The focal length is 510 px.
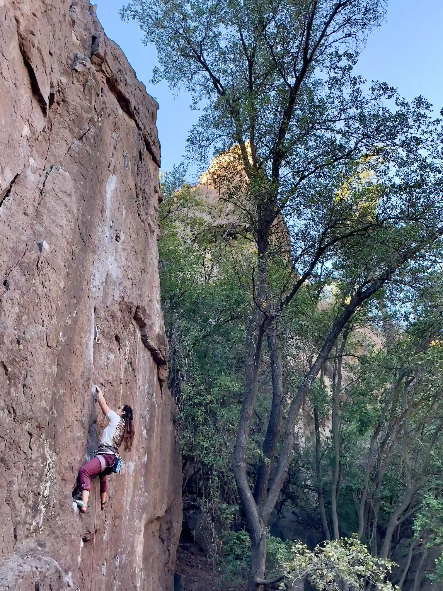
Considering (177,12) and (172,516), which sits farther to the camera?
(177,12)

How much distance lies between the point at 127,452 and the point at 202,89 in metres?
10.1

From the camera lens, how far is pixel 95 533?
21.2ft

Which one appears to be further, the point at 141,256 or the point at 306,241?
the point at 306,241

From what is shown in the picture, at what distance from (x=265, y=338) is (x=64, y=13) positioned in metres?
7.70

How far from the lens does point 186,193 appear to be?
54.0 ft

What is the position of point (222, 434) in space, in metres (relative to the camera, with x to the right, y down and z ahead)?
(0.02, 3.00, 11.04)

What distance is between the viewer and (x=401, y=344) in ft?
39.7

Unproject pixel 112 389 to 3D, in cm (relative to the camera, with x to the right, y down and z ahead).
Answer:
(-155, 133, 723)

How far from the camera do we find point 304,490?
1457cm

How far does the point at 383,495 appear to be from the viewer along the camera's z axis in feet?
42.5

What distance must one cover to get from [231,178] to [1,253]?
328 inches

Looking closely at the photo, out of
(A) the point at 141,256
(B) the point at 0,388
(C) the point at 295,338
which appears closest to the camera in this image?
(B) the point at 0,388

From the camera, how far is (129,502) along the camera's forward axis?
765 cm

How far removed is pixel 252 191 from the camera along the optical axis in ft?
37.2

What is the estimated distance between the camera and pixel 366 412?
12.6m

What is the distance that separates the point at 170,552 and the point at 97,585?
3876mm

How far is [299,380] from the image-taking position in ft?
36.8

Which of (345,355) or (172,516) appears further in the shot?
(345,355)

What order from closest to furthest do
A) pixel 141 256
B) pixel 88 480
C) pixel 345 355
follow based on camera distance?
1. pixel 88 480
2. pixel 141 256
3. pixel 345 355

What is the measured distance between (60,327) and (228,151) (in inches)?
339

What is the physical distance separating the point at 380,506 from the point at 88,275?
34.7 ft

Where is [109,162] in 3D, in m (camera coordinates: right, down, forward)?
(-1.69, -2.00, 7.67)
